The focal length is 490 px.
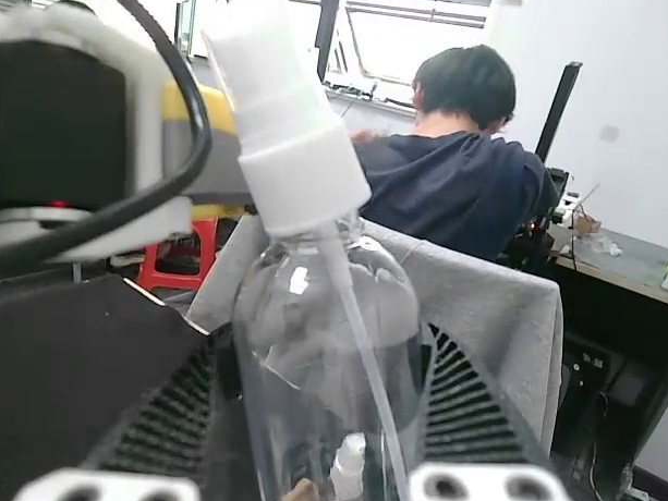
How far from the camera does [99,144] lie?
0.343 feet

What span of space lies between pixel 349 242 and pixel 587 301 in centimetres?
204.1

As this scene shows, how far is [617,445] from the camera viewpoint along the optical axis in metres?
1.967

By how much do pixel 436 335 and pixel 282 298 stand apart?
0.038 m

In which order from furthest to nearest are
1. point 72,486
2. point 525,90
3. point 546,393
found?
1. point 525,90
2. point 546,393
3. point 72,486

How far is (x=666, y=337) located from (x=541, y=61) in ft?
4.385

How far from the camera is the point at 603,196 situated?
2301 mm

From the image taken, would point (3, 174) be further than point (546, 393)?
No

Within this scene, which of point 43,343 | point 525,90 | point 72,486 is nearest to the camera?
point 72,486

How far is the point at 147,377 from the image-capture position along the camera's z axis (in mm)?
581

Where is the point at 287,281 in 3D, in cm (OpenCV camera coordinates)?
(-1.1, 0.7, 11.1)

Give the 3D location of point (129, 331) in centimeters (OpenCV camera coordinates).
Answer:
(-27.3, 10.8, 65.6)

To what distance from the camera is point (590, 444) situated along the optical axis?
202.5 cm

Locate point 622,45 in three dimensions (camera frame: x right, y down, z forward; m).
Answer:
(1.254, -0.893, 2.163)

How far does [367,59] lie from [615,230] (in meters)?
1.388

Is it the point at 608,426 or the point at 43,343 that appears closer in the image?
the point at 43,343

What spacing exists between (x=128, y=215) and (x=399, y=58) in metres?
2.365

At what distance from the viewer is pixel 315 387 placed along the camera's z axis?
4.45 inches

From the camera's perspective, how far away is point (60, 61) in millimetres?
99

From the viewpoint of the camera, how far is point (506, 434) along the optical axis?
91mm

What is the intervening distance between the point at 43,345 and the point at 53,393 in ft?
0.307

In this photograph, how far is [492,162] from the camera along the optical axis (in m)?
1.015
